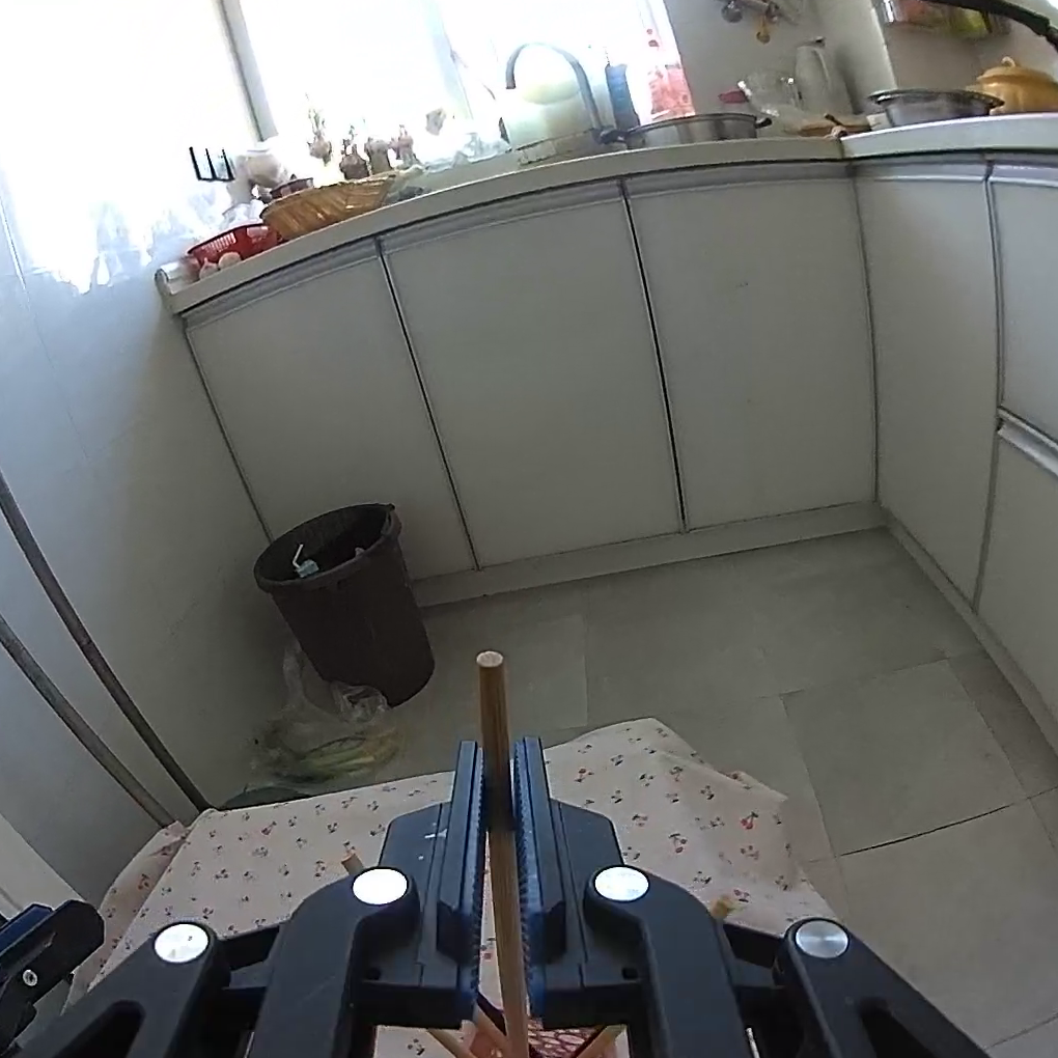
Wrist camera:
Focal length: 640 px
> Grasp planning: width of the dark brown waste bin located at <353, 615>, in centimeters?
21.4 centimeters
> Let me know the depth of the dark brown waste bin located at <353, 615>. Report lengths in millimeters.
984 millimeters
